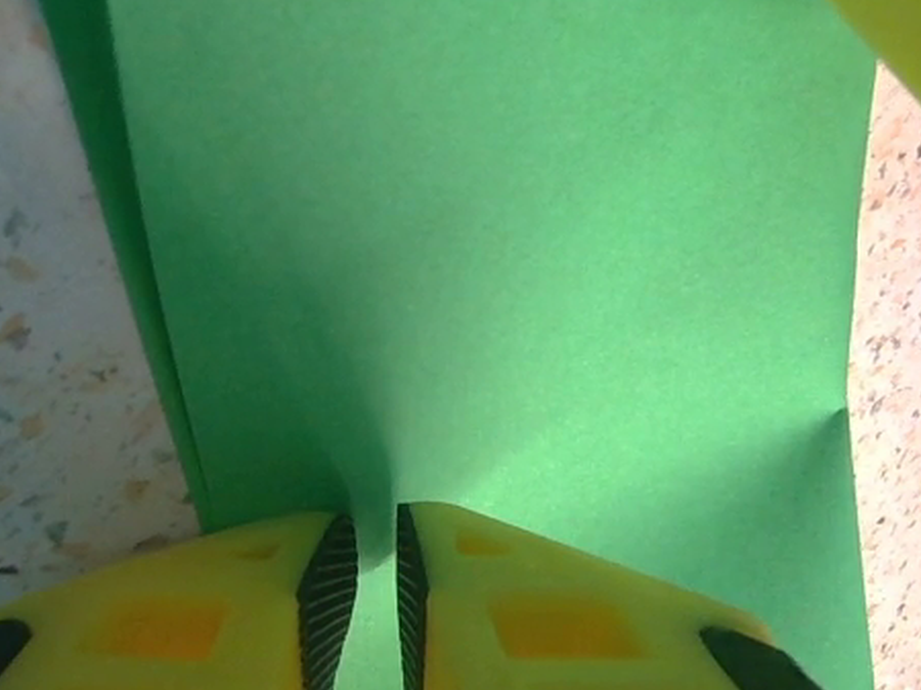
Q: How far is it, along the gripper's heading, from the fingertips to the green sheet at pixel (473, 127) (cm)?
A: 0.7 cm.
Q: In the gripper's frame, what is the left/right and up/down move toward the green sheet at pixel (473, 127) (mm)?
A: 11 mm to the right and 48 mm up.
